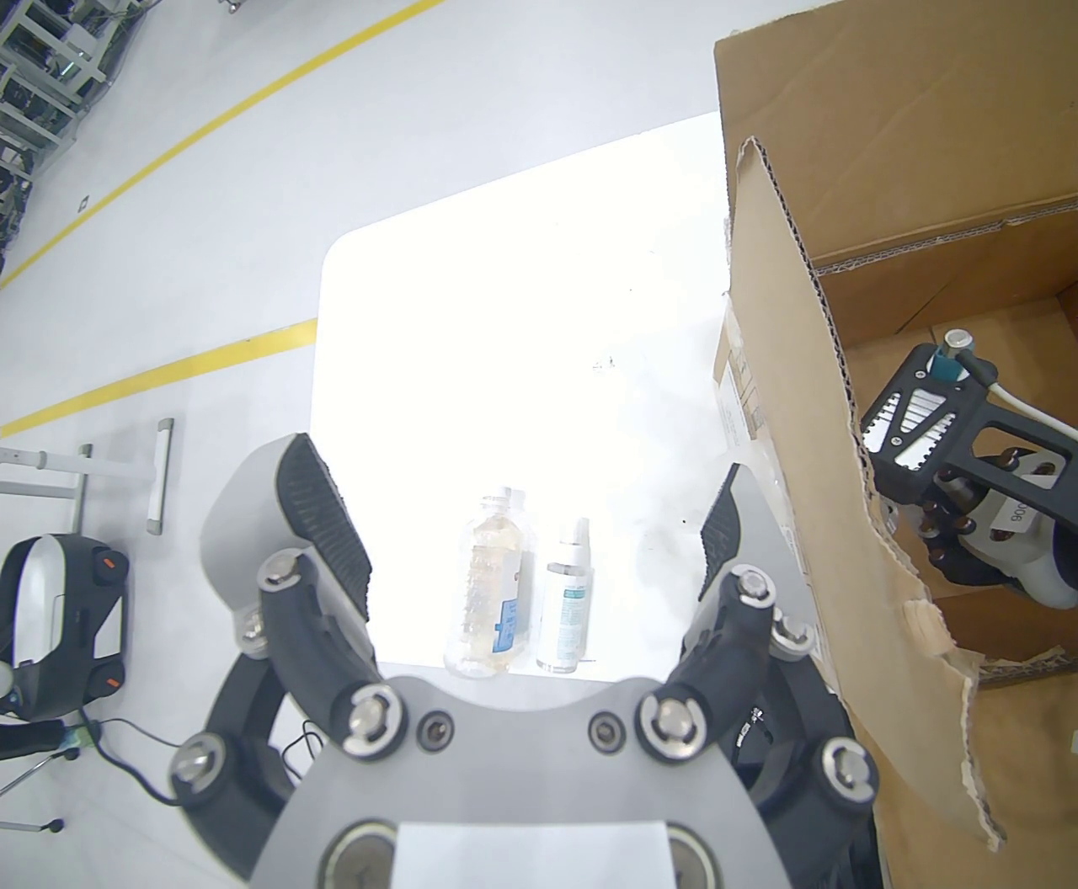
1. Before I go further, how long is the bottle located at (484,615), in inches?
It's 7.0 inches long.
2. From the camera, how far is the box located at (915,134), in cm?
I'd say 17.6 centimetres.
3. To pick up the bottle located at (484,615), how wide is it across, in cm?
5.6 centimetres, roughly.
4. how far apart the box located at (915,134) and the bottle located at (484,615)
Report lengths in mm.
They're about 440 millimetres apart.
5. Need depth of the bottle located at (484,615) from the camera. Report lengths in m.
0.379 metres from the camera.
